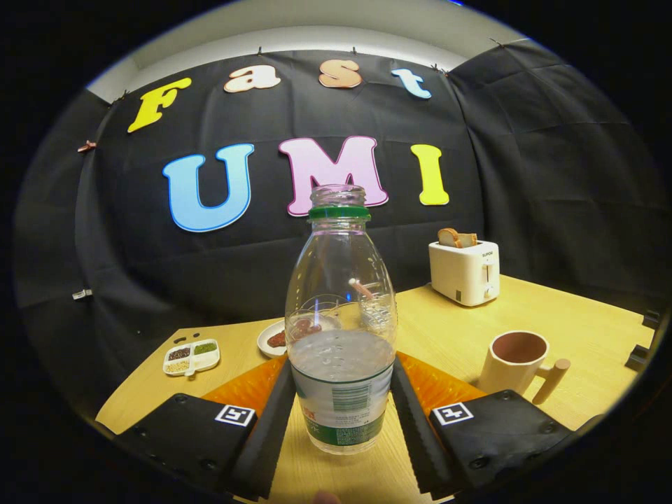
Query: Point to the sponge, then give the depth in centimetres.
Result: not in this picture
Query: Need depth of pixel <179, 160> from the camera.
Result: 57.5 cm
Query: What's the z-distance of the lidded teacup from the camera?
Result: lidded teacup not found
